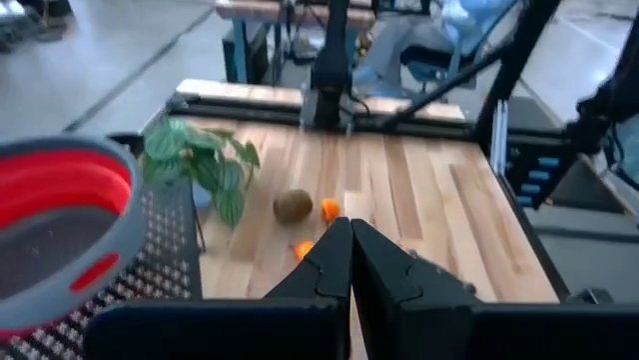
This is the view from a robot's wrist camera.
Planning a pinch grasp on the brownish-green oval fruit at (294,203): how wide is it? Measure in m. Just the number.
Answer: 0.063
